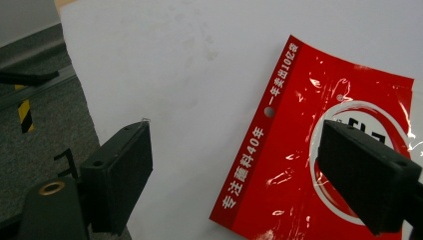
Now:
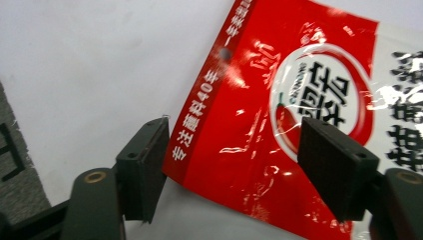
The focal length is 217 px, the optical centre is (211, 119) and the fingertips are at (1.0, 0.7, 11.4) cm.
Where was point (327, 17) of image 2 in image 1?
[360, 76]
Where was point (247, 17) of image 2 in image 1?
[287, 78]
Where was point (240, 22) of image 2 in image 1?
[281, 83]
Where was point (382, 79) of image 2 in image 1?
[421, 135]
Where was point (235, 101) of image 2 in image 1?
[279, 155]
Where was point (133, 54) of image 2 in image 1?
[191, 112]
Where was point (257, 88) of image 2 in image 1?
[298, 143]
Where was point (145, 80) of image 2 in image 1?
[201, 136]
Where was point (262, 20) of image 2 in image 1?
[301, 81]
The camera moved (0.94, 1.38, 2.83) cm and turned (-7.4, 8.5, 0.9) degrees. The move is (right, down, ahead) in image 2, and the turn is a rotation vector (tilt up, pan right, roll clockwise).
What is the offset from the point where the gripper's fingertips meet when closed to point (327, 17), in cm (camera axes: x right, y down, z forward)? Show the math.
Match in image 1: (360, 76)
Lens distortion: small
Without the rotation = (360, 76) rotated by (7.4, -8.5, -0.9) degrees = (320, 49)
Shift in y = 49 - 17 = 32 px
Pixels from centre = 49 - 119 = -70 px
Depth = (focal length × move down - pixels from centre × move ahead) / shift = (217 × 1.38 - (-70) × 2.83) / 32 = (299.46 - (-198.1)) / 32 = 497.56 / 32 = 15.5 cm
Right of the camera ≈ 8.4 cm
Down from the camera ≈ -7.4 cm
Offset = (right, down, depth) - fingertips = (8.4, -7.4, 15.5) - (1.0, 0.7, 11.4) = (7.4, -8.1, 4.1) cm
If I closed now, would that point be between the fingertips? no
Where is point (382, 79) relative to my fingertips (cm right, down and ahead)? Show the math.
Match in image 1: (421, 135)
Lens distortion: small
Without the rotation = (421, 135) rotated by (7.4, -8.5, -0.9) degrees = (366, 104)
Shift in y = 104 - 79 = 25 px
Pixels from centre = 104 - 119 = -15 px
Depth = (focal length × move down - pixels from centre × move ahead) / shift = (217 × 1.38 - (-15) × 2.83) / 25 = (299.46 - (-42.45)) / 25 = 341.91 / 25 = 13.7 cm
Right of the camera = (x - centre x) × depth / focal length = (382 - 211) × 13.7 / 217 = 10.8 cm
Down from the camera = (y - centre y) × depth / focal length = (79 - 119) × 13.7 / 217 = -2.5 cm
Offset = (right, down, depth) - fingertips = (10.8, -2.5, 13.7) - (1.0, 0.7, 11.4) = (9.8, -3.2, 2.3) cm
If I closed now, would that point be between the fingertips? no
